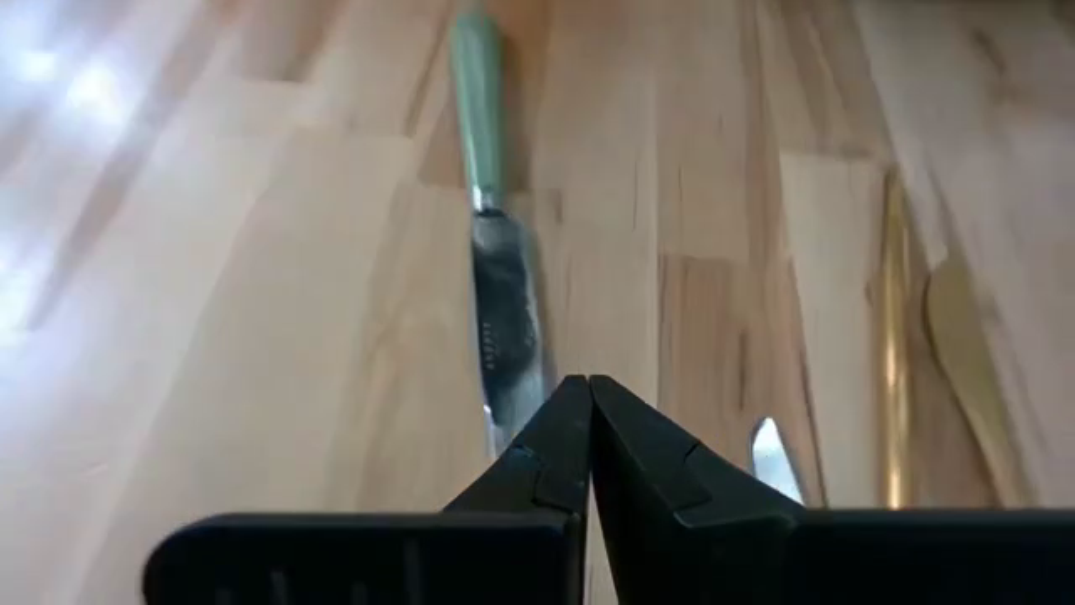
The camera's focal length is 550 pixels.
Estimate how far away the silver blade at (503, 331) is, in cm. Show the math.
Physical size ≈ 1.8 cm
Edge pixels: (478, 334), (539, 327)
Apparent size = √((539 - 478)² + (334 - 327)²) = 61 px
Depth = focal length × physical size / apparent size = 550 × 1.8 / 61 = 16.2 cm
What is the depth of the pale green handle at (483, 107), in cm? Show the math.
Physical size ≈ 1.6 cm
Edge pixels: (457, 109), (499, 107)
Apparent size = √((499 - 457)² + (109 - 107)²) = 42 px
Depth = focal length × physical size / apparent size = 550 × 1.6 / 42 = 21.0 cm
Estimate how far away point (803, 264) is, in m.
0.18
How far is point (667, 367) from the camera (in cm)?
15.7
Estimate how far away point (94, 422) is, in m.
0.14
